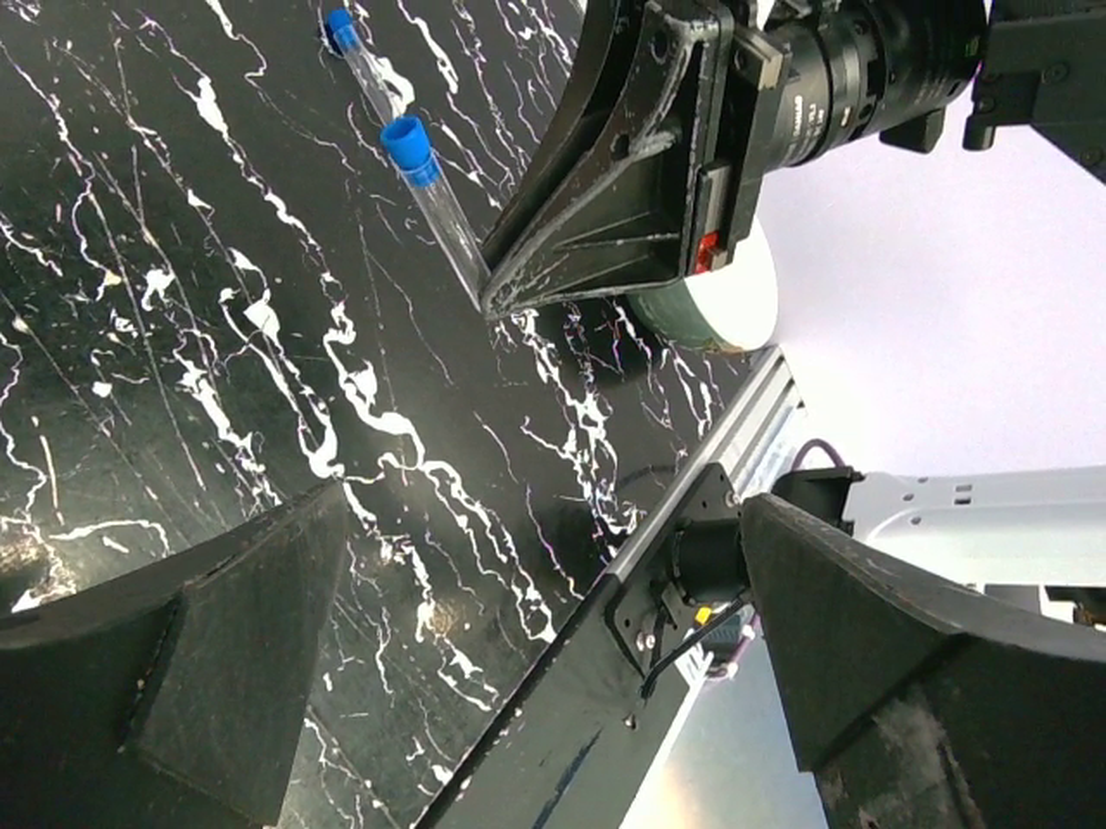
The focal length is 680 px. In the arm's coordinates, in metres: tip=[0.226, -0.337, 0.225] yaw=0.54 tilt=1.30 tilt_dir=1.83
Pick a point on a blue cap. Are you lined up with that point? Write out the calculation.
Blue cap: at (405, 139)
Where the gripper would land if lowered vertically: (202, 569)
Error right in the picture ≈ -0.019 m (measured in the arm's xy plane; from this camera angle, the point appears right of the landing spot)
Error up in the picture ≈ 0.114 m
Picture right, in the arm's axes = (cos(yaw), sin(yaw)) = (cos(0.54), sin(0.54)) = (0.858, 0.514)
Picture up, in the arm's axes = (-sin(yaw), cos(yaw)) = (-0.514, 0.858)
Move = error right × picture right + error up × picture up = -0.019 × (0.858, 0.514) + 0.114 × (-0.514, 0.858) = (-0.075, 0.088) m
New position = tip + move = (0.226, -0.337) + (-0.075, 0.088) = (0.151, -0.249) m
Distance to move = √((-0.075)² + 0.088²) = 0.116 m
Lined up (within 0.02 m)? 0.116 ≥ 0.02, so no
